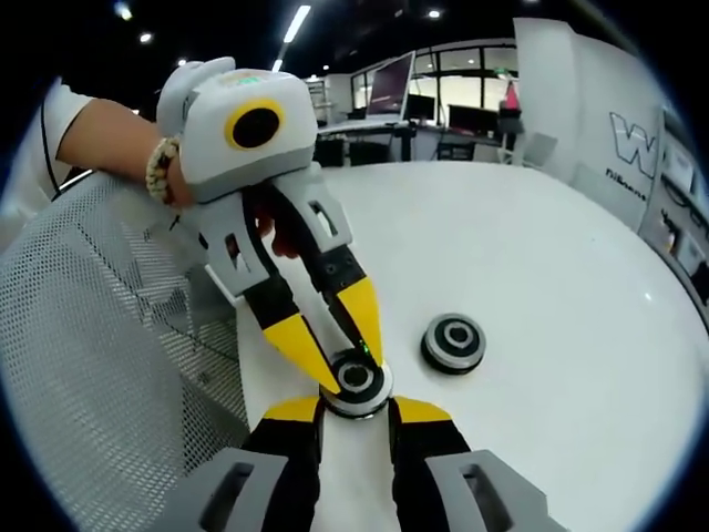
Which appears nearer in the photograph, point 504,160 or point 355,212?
point 355,212

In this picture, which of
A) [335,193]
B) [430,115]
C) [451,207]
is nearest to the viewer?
[451,207]

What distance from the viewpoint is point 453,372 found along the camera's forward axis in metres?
0.132

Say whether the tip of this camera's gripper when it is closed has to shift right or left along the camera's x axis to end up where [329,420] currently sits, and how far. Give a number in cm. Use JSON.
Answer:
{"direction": "left", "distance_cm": 2.0}

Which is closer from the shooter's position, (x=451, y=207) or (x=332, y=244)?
(x=332, y=244)

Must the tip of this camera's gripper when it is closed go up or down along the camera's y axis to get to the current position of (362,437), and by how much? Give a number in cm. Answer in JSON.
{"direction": "down", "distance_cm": 2.8}

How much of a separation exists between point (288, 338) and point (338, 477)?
0.083 metres

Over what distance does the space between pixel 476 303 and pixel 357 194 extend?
272 millimetres

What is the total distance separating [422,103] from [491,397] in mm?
2523

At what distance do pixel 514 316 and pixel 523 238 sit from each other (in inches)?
6.38

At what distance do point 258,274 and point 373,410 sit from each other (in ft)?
0.311

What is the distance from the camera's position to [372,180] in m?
0.434

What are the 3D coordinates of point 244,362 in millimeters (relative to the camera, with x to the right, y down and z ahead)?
(-83, 60, 150)

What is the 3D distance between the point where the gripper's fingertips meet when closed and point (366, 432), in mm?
28

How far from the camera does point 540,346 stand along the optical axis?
0.470 feet

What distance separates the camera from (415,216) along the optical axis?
30.7 centimetres

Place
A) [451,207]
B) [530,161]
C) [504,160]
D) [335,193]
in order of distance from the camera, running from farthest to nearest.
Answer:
1. [504,160]
2. [530,161]
3. [335,193]
4. [451,207]

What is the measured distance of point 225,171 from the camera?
3.58 inches

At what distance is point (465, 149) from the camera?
164.4 centimetres

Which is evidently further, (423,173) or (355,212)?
(423,173)

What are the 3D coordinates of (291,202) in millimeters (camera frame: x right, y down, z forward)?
(-37, -45, 125)

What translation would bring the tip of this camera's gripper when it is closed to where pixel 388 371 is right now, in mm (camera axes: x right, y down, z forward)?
(14, -9, 1)

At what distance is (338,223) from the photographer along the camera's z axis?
0.130 m

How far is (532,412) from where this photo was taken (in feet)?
0.347

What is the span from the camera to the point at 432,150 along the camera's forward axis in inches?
64.51

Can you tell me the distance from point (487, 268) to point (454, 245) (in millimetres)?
49

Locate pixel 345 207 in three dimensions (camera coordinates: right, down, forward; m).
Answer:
(-0.018, -0.107, 0.333)
